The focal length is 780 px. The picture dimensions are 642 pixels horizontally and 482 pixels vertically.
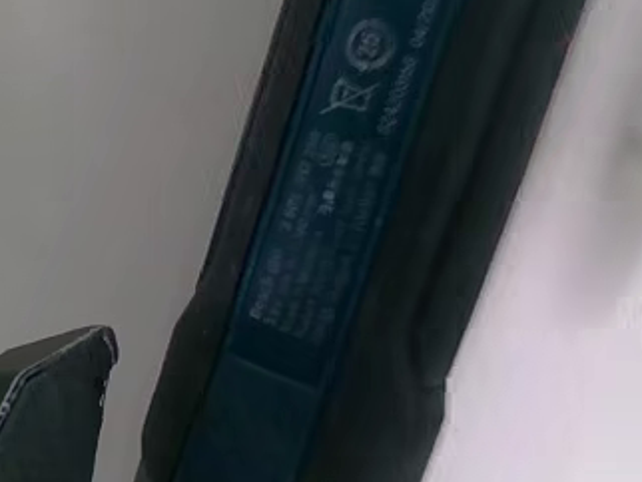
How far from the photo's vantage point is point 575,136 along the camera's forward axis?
0.11m

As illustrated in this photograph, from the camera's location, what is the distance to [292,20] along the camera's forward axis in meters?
0.09

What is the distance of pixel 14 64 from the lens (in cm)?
11.8

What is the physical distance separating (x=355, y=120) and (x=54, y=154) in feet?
0.18

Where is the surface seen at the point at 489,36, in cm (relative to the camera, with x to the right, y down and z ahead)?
(1.8, -2.2, 8.5)

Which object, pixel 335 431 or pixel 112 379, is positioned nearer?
pixel 335 431

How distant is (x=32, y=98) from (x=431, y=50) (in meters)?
0.07

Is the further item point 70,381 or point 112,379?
point 112,379

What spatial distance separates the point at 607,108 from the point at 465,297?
39 millimetres

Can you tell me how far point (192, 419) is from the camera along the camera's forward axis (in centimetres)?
9.3

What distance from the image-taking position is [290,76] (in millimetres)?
90

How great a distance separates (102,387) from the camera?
0.10m

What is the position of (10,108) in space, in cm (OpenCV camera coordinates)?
(-4.7, -2.0, 11.9)

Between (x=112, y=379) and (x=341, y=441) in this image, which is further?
(x=112, y=379)

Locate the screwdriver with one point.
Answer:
(349, 218)

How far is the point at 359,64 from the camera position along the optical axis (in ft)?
0.28

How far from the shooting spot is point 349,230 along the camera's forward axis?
0.287ft
